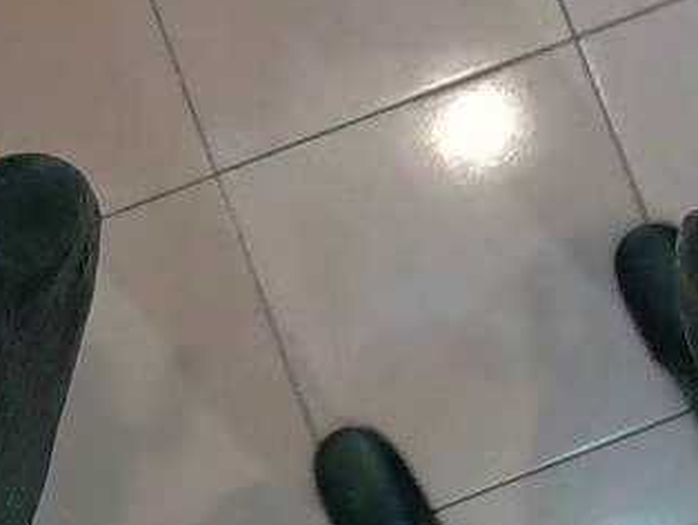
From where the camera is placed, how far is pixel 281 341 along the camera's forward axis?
0.650 m

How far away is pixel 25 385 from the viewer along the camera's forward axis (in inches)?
3.05

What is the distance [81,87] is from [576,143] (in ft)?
1.197

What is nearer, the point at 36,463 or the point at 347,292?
the point at 36,463

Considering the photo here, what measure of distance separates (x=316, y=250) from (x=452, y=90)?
15.3cm

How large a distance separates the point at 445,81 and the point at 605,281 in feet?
0.598

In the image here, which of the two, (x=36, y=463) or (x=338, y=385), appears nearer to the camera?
(x=36, y=463)

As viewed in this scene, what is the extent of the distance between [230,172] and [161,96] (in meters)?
0.077

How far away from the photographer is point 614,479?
2.135 feet

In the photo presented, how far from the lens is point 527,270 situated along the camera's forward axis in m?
0.644

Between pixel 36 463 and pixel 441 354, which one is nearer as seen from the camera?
pixel 36 463

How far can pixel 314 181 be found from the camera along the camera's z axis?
0.647 m

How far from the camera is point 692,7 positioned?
2.081 ft

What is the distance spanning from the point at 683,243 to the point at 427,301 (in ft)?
1.790

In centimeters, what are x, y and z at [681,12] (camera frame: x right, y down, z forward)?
(23.9, -18.0, 63.5)

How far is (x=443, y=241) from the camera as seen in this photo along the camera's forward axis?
25.40 inches

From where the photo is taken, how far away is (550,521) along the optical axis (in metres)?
0.656

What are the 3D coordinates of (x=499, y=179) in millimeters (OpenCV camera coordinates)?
(107, -61, 645)

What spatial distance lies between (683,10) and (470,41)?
0.155 metres

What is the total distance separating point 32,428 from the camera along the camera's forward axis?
0.270ft

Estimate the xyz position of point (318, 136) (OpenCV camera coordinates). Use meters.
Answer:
(-0.022, -0.092, 0.647)
